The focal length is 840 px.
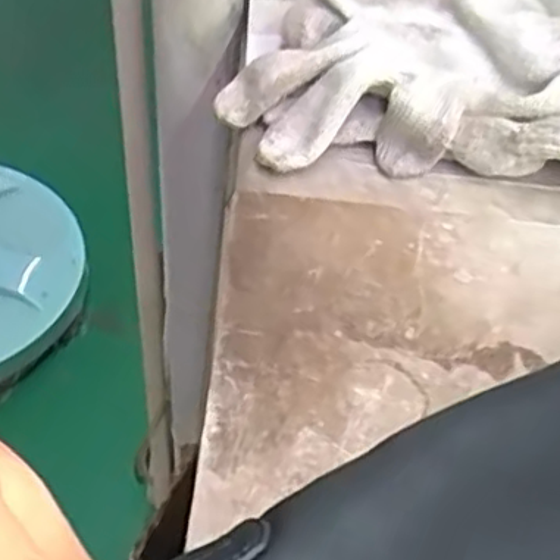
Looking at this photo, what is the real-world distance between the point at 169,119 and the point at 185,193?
0.056 meters

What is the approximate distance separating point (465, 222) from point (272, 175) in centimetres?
8.4

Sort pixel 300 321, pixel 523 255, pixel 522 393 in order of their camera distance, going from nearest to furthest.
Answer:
pixel 522 393, pixel 300 321, pixel 523 255

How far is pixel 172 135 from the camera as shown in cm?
53.7

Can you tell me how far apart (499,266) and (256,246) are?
98mm

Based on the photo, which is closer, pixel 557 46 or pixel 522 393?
pixel 522 393

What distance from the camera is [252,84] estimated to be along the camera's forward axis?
0.397 metres

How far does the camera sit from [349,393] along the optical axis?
0.961 feet

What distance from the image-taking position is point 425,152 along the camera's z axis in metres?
0.364

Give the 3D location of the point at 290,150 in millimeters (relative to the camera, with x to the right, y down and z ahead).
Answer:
(4, -56, 366)

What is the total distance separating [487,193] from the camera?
0.368 meters

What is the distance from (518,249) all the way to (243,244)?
113 mm

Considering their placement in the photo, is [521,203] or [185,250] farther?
[185,250]

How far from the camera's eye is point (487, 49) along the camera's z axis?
38.9 centimetres

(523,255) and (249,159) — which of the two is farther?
(249,159)

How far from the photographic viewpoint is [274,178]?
1.202 ft

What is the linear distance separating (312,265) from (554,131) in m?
0.117

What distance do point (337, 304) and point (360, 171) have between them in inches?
3.15

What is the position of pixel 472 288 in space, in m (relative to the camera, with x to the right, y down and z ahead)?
(0.076, 0.003, 0.330)

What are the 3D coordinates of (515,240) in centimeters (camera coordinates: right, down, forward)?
(9.8, -1.6, 35.1)

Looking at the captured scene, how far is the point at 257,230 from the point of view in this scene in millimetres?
348

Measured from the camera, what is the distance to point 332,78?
14.74 inches

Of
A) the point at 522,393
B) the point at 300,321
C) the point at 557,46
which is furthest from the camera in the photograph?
the point at 557,46
